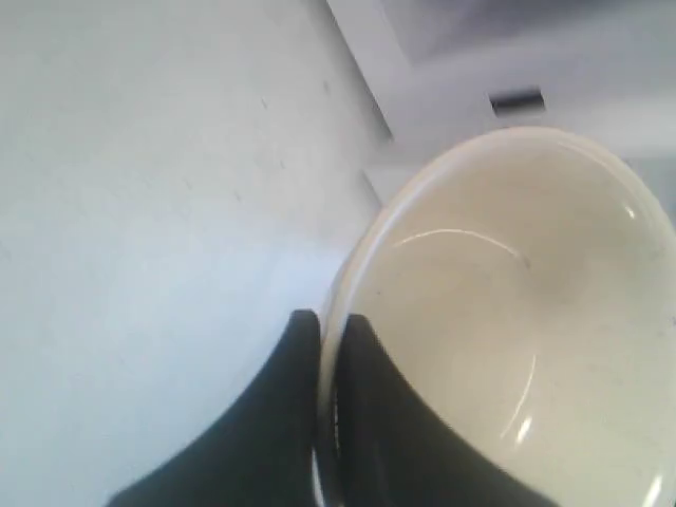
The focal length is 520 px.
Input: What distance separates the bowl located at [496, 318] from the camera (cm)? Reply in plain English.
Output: The camera is separated from the bowl located at [496, 318] by 16.8 centimeters.
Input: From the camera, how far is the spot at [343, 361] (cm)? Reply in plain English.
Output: The z-distance from the camera to the spot at [343, 361] is 9.8 centimeters.
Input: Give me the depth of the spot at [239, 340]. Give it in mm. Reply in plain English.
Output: The spot at [239, 340] lies at roughly 273 millimeters from the camera.
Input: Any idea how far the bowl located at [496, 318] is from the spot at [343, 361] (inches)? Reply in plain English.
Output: The estimated distance from the spot at [343, 361] to the bowl located at [496, 318] is 3.4 inches.
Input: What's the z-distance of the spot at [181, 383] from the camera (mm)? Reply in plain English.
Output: Along the camera's viewing axis, the spot at [181, 383] is 254 millimeters out.
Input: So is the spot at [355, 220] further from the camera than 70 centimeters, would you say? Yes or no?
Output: No
